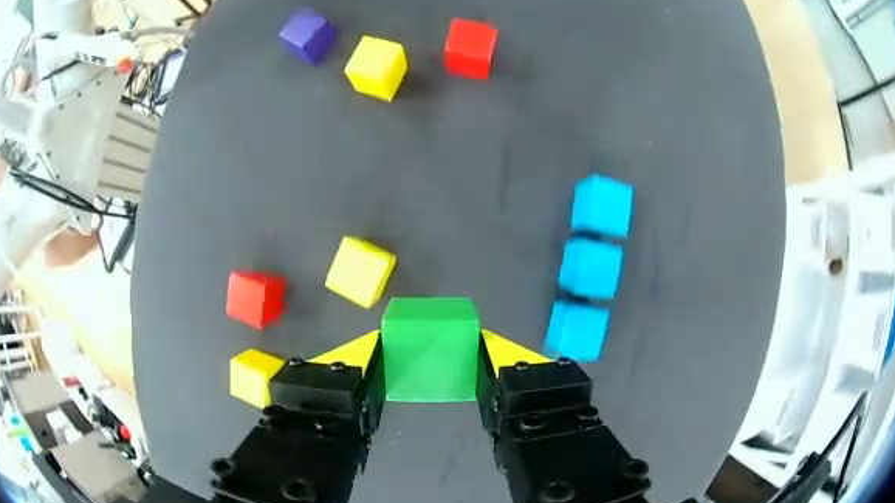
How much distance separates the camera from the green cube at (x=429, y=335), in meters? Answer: It's about 0.094 m away.
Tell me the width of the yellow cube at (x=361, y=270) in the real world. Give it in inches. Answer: Something like 1.3 in.
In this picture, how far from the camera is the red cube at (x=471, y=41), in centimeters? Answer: Roughly 19.5 cm from the viewpoint.
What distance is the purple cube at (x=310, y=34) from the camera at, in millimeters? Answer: That's 197 mm.
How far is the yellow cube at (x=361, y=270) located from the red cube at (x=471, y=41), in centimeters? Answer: Straight line: 16.2 cm.
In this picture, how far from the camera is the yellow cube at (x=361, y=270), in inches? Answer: 7.2 in or so.
